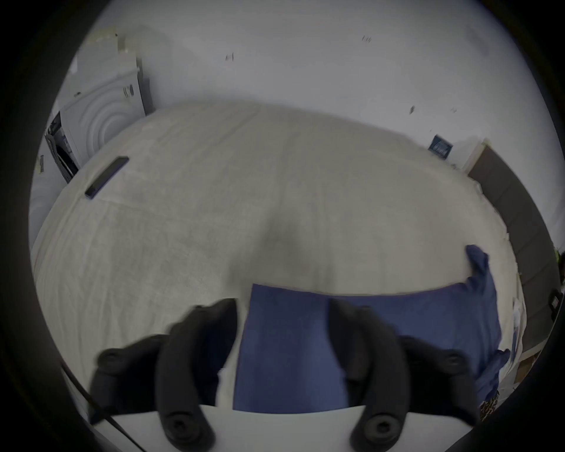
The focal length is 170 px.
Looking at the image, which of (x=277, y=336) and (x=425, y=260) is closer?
(x=277, y=336)

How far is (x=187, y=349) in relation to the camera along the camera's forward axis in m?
0.048

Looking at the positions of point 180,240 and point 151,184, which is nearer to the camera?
point 180,240

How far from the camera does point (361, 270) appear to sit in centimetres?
20.6

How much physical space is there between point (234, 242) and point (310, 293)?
11.5cm

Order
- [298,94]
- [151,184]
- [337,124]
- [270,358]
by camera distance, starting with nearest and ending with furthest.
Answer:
[270,358], [151,184], [337,124], [298,94]

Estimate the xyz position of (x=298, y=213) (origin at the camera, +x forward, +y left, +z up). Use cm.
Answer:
(25.0, -2.3, 1.9)

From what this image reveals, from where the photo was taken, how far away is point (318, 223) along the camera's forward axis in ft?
0.797

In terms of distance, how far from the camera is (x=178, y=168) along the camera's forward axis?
0.965 ft

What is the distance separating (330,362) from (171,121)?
82.2cm

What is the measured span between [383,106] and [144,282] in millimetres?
1088

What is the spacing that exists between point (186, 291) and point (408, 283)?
1.009 feet

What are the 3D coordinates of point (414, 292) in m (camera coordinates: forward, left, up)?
(0.189, -0.200, -0.102)

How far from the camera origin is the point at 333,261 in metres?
0.211

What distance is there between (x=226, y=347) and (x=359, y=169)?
0.405m

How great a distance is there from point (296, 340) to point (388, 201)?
0.306m

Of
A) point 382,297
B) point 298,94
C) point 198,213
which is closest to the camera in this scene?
point 382,297

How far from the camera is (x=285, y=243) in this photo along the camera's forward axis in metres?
0.219

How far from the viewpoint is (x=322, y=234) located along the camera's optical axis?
233mm

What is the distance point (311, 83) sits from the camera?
0.615 metres

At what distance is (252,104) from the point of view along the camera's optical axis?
2.040ft

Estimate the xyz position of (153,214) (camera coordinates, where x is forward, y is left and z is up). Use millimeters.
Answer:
(223, 215, 20)

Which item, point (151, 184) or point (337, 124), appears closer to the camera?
point (151, 184)
